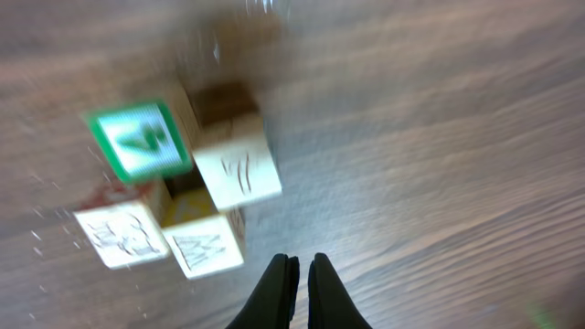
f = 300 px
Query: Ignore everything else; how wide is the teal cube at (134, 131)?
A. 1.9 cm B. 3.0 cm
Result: B
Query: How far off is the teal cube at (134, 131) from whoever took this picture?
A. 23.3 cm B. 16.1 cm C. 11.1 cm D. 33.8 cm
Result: C
